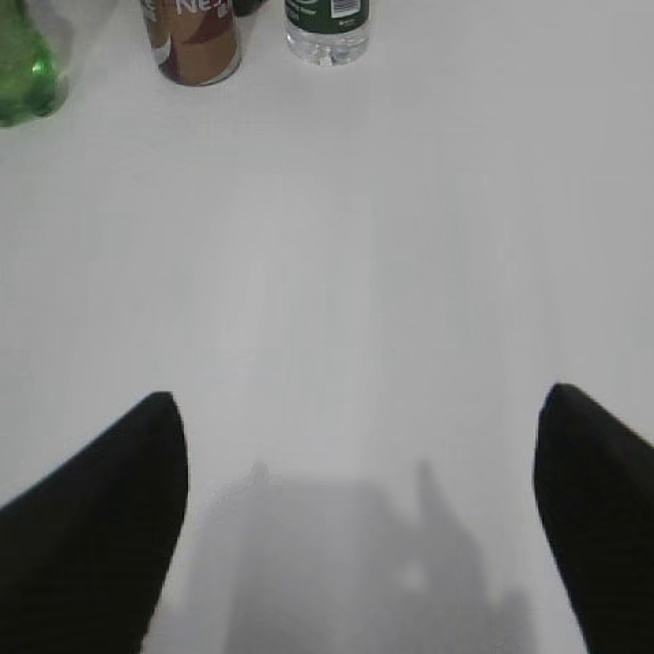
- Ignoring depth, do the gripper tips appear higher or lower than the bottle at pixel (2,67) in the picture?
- In the picture, the gripper tips appear lower than the bottle at pixel (2,67).
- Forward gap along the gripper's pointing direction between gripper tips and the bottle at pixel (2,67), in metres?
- About 0.242 metres along the axis.
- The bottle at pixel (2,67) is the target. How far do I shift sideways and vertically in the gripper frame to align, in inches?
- Move 6.6 inches to the left and 1.7 inches up.
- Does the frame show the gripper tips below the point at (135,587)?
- No.
